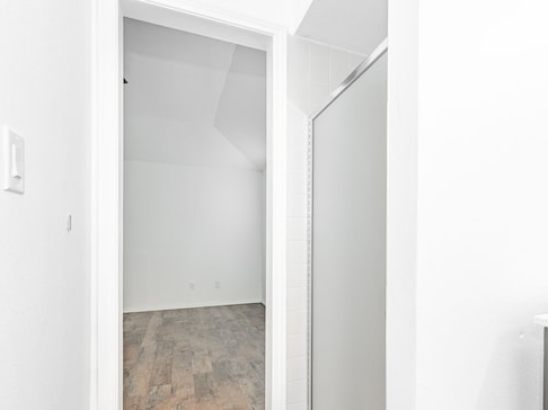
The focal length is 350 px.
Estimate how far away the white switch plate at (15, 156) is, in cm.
65.4
